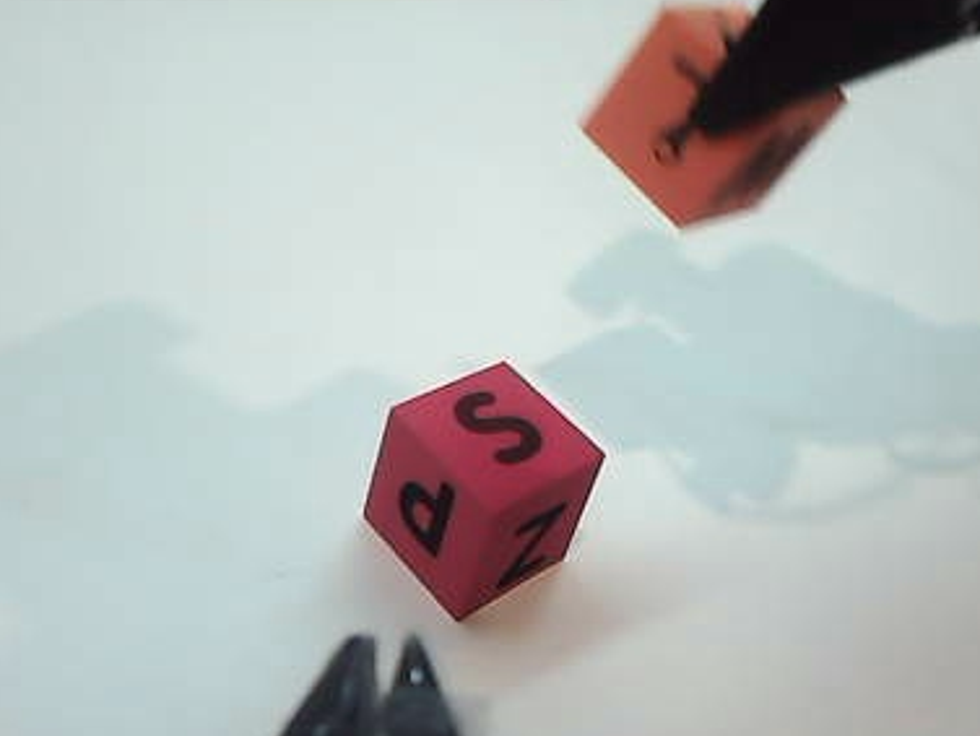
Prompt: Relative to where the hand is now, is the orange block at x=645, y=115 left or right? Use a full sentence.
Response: For alignment with the orange block at x=645, y=115, the direction of travel is right.

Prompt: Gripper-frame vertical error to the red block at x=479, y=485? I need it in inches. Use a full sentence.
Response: The up/down move of the end effector in its own frame that lines it up with the red block at x=479, y=485 is 6.4 inches down.

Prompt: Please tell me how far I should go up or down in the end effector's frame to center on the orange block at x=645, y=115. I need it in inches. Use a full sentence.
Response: The TCP, moving up or down in gripper coordinates to center on the orange block at x=645, y=115, needs to go 2.8 inches down.

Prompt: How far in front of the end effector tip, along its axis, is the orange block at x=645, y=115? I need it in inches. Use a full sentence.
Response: The gripper's remaining advance to be level with the orange block at x=645, y=115 is 10.7 inches.

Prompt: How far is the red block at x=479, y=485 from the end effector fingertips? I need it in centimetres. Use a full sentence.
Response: From the fingertips, the distance to the red block at x=479, y=485 comes to 25.9 centimetres.

